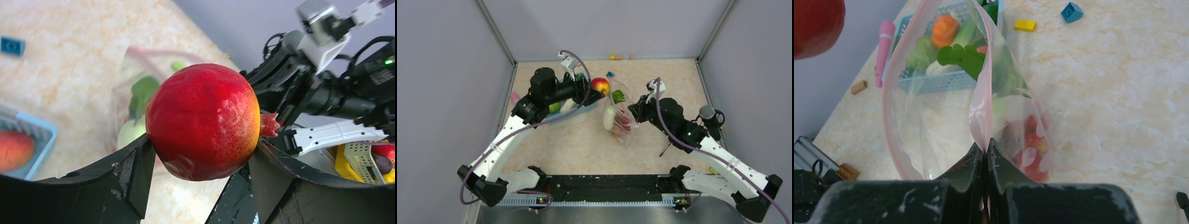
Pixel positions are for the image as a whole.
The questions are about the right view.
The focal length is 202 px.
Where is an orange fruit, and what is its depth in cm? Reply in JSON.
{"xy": [944, 28], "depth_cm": 46.8}
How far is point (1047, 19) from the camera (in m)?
0.50
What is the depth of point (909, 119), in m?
0.51
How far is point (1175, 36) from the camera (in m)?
0.39
